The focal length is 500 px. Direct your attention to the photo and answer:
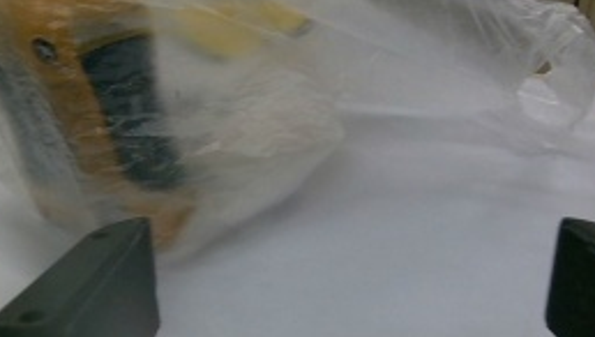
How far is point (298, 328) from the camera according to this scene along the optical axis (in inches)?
8.46

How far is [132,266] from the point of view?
3.42 inches

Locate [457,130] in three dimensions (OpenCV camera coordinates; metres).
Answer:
(0.115, -0.027, 0.362)

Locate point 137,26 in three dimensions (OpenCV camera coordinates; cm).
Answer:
(-7.0, -6.2, 22.7)

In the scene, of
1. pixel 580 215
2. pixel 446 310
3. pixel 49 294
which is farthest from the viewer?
pixel 580 215

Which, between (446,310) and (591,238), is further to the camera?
(446,310)

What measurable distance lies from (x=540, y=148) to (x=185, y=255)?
0.766 feet

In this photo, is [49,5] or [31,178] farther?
[31,178]

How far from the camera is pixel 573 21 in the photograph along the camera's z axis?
0.259m

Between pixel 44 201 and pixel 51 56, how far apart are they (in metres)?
0.107

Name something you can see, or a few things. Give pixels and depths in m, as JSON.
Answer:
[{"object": "bag", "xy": [199, 84], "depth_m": 0.257}]

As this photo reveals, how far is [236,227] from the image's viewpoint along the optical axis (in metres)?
0.285

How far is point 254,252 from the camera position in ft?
0.870

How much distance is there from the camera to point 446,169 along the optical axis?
1.038 ft

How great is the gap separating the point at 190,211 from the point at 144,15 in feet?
0.325

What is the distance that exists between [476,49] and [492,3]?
0.081 ft

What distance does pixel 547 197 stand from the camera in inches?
11.00

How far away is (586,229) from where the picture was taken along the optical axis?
0.287 ft
